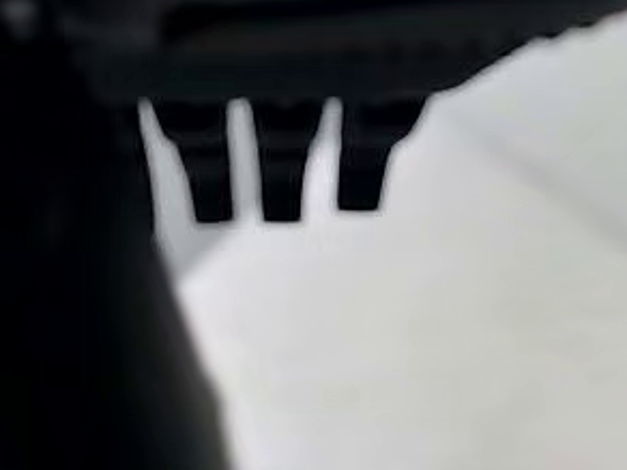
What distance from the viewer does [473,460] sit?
39.1 cm

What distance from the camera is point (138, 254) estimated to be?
0.251 feet

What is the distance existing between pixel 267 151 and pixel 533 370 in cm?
35.5

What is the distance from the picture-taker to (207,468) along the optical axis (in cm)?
9.1

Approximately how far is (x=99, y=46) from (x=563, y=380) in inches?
16.15

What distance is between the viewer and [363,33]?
0.230 feet

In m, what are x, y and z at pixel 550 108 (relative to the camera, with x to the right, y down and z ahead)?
(0.204, -0.110, 0.579)

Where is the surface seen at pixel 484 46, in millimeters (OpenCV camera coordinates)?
(19, -21, 74)

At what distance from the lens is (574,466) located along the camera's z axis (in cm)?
39.0

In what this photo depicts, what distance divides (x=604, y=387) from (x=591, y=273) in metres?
0.085

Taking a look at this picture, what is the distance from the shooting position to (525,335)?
0.434m

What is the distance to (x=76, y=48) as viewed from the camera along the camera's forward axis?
65mm

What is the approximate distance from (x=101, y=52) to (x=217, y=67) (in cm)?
1.3

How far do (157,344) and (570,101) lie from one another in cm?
56.6

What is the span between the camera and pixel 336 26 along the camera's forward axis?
6.8cm

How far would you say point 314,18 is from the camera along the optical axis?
0.066 metres

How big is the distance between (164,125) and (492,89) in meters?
0.542

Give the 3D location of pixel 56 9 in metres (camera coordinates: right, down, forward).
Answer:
(-0.024, -0.021, 0.060)
